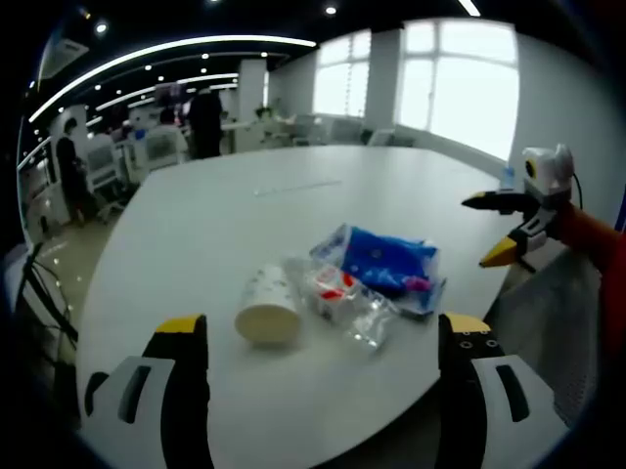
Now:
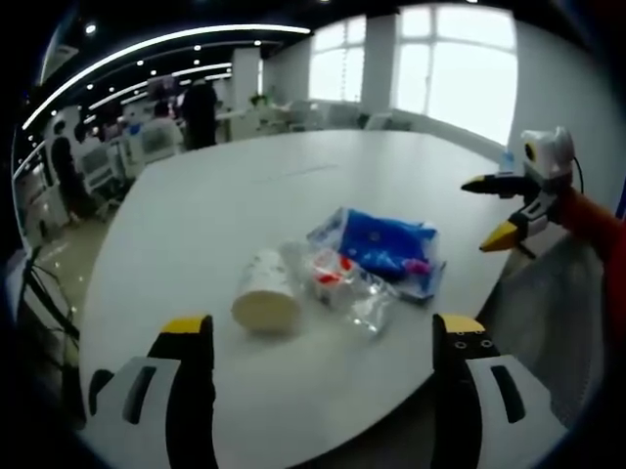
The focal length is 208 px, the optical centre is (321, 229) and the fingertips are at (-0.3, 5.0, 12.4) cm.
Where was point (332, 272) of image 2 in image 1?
[334, 288]
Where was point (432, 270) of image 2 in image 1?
[432, 287]
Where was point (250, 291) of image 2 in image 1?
[254, 305]
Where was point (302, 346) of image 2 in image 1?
[304, 359]
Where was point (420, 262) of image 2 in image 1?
[420, 279]
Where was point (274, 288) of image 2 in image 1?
[277, 302]
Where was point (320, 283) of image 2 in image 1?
[322, 299]
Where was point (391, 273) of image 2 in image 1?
[392, 289]
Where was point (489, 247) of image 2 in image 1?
[489, 263]
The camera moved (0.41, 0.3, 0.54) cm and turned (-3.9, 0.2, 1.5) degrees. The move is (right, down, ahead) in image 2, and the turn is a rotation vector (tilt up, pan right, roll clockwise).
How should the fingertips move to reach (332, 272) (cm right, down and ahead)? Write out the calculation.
In image 1: (334, 288)
Lens distortion: small
With the camera's turn undone = (334, 288) rotated by (3.9, -0.2, -1.5) degrees = (334, 273)
Shift in x = 334 - 332 = 2 px, too small to triangulate
Depth by eye ≈ 23.0 cm
Right of the camera = (x - centre x) * depth / focal length = (332 - 321) * 23.0 / 208 = 1.2 cm
Down from the camera = (y - centre y) * depth / focal length = (272 - 229) * 23.0 / 208 = 4.8 cm
From the fingertips = (right, down, depth) - fingertips = (1.2, 4.8, 23.0) - (-0.3, 5.0, 12.4) = (1.5, -0.2, 10.6) cm
Is that point where the fingertips would close? no
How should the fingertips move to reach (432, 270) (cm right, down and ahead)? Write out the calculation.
In image 1: (432, 287)
Lens distortion: too large to triangulate
Depth by eye ≈ 27.6 cm
Right of the camera ≈ 16.8 cm
Down from the camera ≈ 6.1 cm
From the fingertips = (right, down, depth) - fingertips = (16.8, 6.1, 27.6) - (-0.3, 5.0, 12.4) = (17.1, 1.1, 15.2) cm
Is that point where the fingertips would close? no
